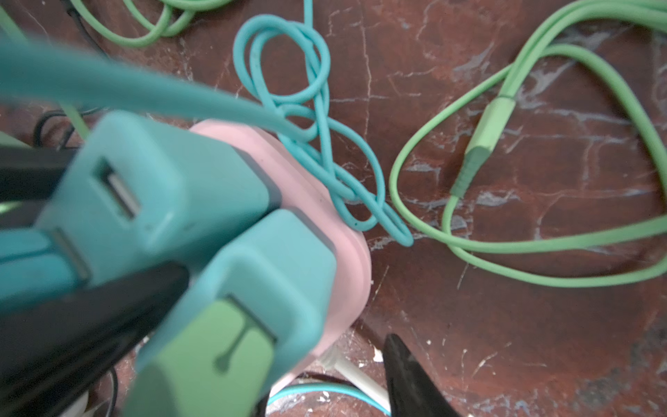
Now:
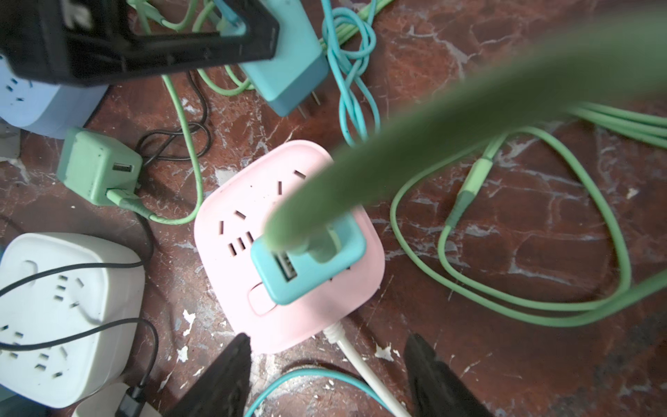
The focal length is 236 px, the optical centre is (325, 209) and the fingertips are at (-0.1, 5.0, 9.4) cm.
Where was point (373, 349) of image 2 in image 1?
[371, 353]
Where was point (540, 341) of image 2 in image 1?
[567, 323]
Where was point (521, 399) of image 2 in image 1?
[545, 388]
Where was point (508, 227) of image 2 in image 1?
[531, 189]
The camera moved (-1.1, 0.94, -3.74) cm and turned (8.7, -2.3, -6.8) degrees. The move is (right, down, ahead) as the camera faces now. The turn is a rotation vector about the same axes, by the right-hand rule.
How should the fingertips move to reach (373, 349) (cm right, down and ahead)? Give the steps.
Match in image 1: (371, 353)
Lens distortion: small
With the camera's turn undone = (371, 353) rotated by (-8.7, 2.3, 6.8) degrees = (365, 415)
Shift in y = 415 - 349 = 66 px
Pixels from centre = 415 - 209 = 206 px
Depth = (focal length · move down - pixels from centre · move ahead) / shift = (236 · 0.94 - 206 · (-3.74)) / 66 = (221.84 - (-770.44)) / 66 = 992.28 / 66 = 15.0 cm
Right of the camera ≈ 3.1 cm
Down from the camera ≈ 8.3 cm
Offset = (right, down, depth) - fingertips = (3.1, 8.3, 15.0) - (-0.1, 5.0, 9.4) = (3.2, 3.3, 5.6) cm
Would closing now pinch that exact spot? no
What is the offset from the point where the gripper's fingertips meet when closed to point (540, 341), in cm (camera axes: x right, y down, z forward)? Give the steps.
Match in image 1: (567, 323)
Lens distortion: small
With the camera's turn undone = (567, 323) rotated by (-8.7, 2.3, 6.8) degrees = (595, 412)
Shift in y = 412 - 341 = 71 px
Pixels from centre = 412 - 209 = 203 px
Depth = (focal length · move down - pixels from centre · move ahead) / shift = (236 · 0.94 - 203 · (-3.74)) / 71 = (221.84 - (-759.22)) / 71 = 981.06 / 71 = 13.8 cm
Right of the camera ≈ 12.7 cm
Down from the camera ≈ 7.2 cm
Offset = (right, down, depth) - fingertips = (12.7, 7.2, 13.8) - (-0.1, 5.0, 9.4) = (12.8, 2.2, 4.4) cm
Would closing now pinch that exact spot? no
